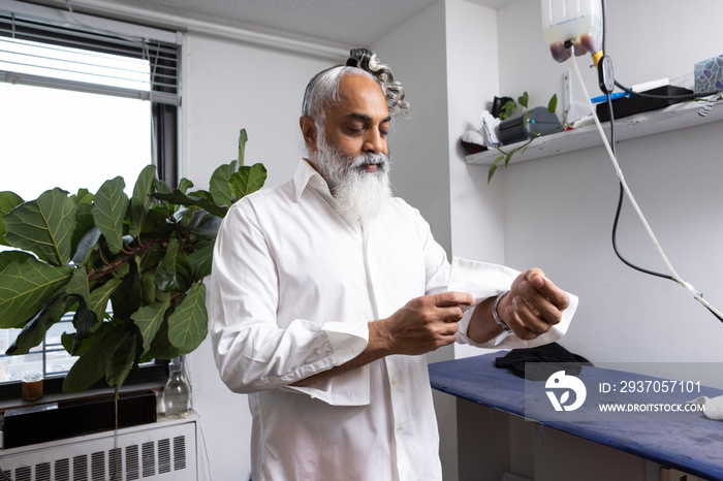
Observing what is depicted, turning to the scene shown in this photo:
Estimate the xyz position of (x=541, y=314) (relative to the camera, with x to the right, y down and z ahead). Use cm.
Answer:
(35, 14, 93)

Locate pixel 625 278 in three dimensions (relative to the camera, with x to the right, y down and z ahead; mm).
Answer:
(1107, 158, 2023)

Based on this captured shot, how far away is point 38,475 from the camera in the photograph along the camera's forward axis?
1912 mm

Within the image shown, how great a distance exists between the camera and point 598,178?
2115 mm

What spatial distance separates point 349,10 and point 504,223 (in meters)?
1.41

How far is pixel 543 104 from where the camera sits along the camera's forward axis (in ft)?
7.70

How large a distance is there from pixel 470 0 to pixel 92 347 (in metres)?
2.35

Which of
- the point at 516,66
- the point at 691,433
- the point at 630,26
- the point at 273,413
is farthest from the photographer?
the point at 516,66

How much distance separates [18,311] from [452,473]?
1960 millimetres

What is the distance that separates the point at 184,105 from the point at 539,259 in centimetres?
199

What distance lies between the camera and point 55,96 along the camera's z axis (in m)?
2.39

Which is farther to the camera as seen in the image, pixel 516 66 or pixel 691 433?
pixel 516 66

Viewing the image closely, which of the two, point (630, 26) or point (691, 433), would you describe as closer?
point (691, 433)

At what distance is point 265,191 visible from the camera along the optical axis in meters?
1.16

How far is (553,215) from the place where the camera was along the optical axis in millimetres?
2324

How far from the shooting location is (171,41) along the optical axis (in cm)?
254

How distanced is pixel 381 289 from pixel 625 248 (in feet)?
4.59

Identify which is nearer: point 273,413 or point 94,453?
point 273,413

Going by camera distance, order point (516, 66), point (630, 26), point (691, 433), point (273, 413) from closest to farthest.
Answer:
point (273, 413)
point (691, 433)
point (630, 26)
point (516, 66)

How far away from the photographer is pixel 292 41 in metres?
2.79

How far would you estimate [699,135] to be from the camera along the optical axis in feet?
5.83

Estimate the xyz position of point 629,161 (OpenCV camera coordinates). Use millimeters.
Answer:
(1112, -328, 2002)

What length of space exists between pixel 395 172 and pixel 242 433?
1.68m
